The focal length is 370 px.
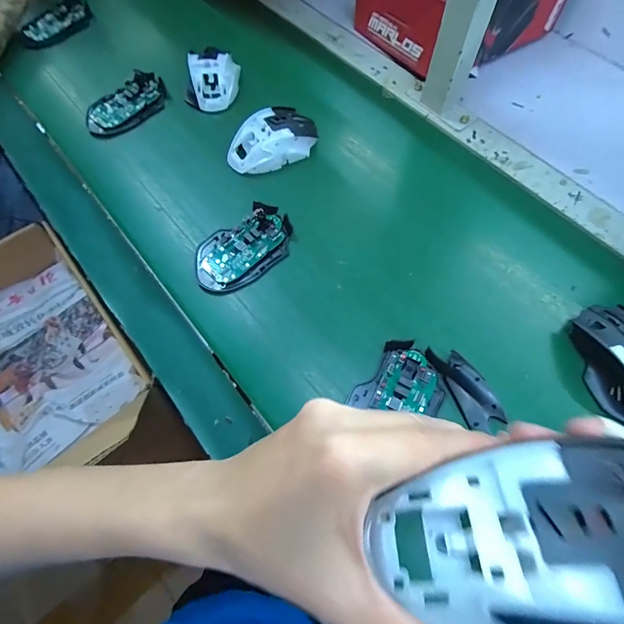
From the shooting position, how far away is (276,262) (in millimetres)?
397

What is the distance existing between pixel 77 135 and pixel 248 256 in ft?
1.013

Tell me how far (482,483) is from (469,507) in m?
0.010

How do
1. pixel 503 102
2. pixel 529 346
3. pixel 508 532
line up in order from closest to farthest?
1. pixel 508 532
2. pixel 529 346
3. pixel 503 102

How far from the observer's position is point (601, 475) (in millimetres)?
136

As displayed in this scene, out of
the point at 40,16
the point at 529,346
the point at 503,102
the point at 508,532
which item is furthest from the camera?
the point at 40,16

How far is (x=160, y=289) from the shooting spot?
383 mm

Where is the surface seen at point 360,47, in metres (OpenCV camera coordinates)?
(0.073, -0.402, 0.559)

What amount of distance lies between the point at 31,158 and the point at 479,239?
55.5cm

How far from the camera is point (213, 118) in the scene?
485mm

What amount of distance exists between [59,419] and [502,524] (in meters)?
0.591

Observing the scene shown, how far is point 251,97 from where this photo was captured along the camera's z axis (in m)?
0.505

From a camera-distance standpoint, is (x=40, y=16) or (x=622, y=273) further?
(x=40, y=16)

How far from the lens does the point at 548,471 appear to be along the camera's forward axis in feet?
0.439

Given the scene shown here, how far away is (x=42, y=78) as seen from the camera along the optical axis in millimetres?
529

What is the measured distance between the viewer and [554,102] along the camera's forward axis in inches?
19.96

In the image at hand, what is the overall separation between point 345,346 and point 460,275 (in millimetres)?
156

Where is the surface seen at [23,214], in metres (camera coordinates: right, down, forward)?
(-0.550, -0.186, 0.702)

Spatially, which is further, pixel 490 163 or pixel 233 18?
pixel 233 18

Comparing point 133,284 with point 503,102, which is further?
point 503,102

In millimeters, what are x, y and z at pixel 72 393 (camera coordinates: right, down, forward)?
(-358, 123, 552)

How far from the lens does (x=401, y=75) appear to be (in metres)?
0.530

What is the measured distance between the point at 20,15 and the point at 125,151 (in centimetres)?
30.5
